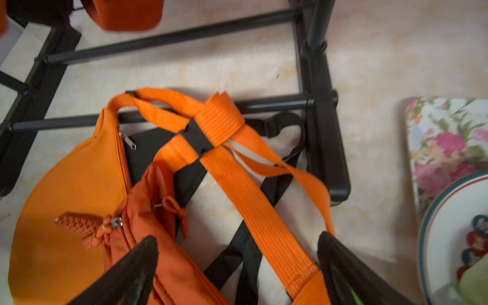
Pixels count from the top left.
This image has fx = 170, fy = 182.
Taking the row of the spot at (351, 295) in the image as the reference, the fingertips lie above it.
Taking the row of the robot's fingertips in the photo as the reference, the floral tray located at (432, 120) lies above it.
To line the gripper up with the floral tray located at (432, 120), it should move 9 inches to the right and 1 inch up.
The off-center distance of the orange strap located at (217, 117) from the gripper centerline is 1 inch to the left.
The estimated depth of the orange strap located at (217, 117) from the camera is 7 inches.
